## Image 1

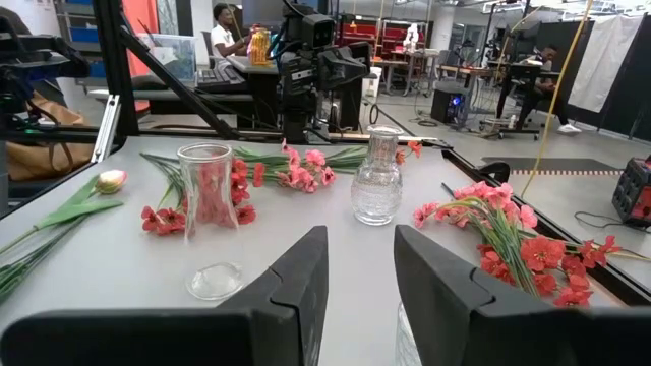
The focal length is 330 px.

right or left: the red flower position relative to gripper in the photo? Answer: right
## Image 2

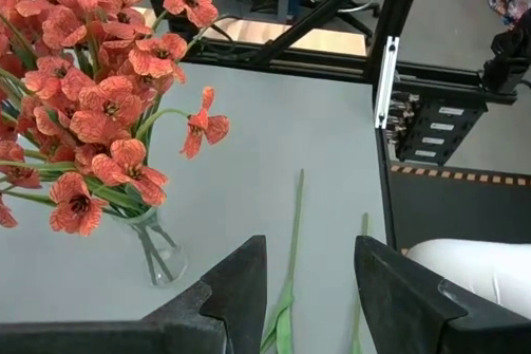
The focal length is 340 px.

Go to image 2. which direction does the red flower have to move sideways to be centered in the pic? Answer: right
